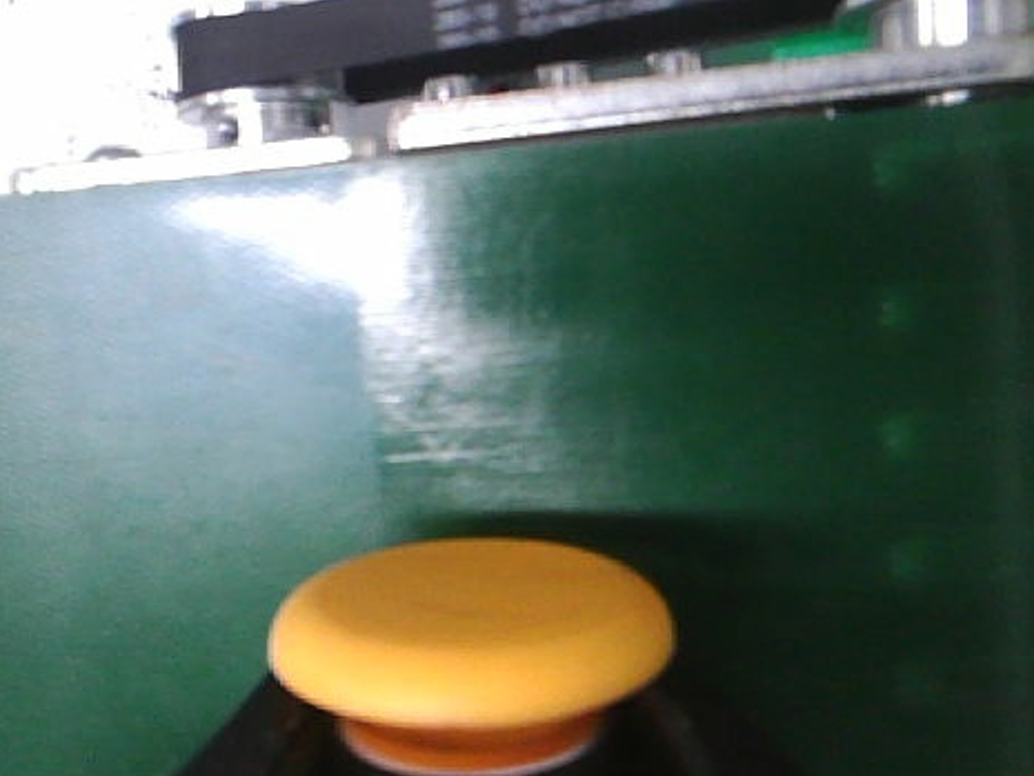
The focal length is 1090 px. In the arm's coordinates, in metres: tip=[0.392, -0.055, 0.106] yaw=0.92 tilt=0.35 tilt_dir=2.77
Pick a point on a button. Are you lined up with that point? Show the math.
Button: pixel (470, 632)
Going straight down, the gripper lands at: (494, 717)
Gap right in the image: about 0.001 m
Gap up in the image: about 0.015 m
Image right, in the arm's axes = (cos(yaw), sin(yaw)) = (cos(0.92), sin(0.92)) = (0.606, 0.796)
Image up, in the arm's axes = (-sin(yaw), cos(yaw)) = (-0.796, 0.606)
Move = gap right * image right + gap up * image up = 0.001 * (0.606, 0.796) + 0.015 * (-0.796, 0.606) = (-0.011, 0.010) m
Goal = tip + move = (0.392, -0.055) + (-0.011, 0.010) = (0.381, -0.045) m
Distance to move = sqrt((-0.011)^2 + 0.010^2) = 0.015 m
Lined up (within 0.02 m)? 0.015 < 0.02, so yes
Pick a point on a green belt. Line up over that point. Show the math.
Green belt: pixel (30, 465)
Going straight down, the gripper lands at: (494, 717)
Gap right in the image: about -0.061 m
Gap up in the image: about 0.028 m
Image right, in the arm's axes = (cos(yaw), sin(yaw)) = (cos(0.92), sin(0.92)) = (0.606, 0.796)
Image up, in the arm's axes = (-sin(yaw), cos(yaw)) = (-0.796, 0.606)
Move = gap right * image right + gap up * image up = -0.061 * (0.606, 0.796) + 0.028 * (-0.796, 0.606) = (-0.059, -0.032) m
Goal = tip + move = (0.392, -0.055) + (-0.059, -0.032) = (0.333, -0.087) m
Distance to move = sqrt((-0.059)^2 + (-0.032)^2) = 0.067 m
Lined up already (within 0.02 m)? 0.067 >= 0.02, so no
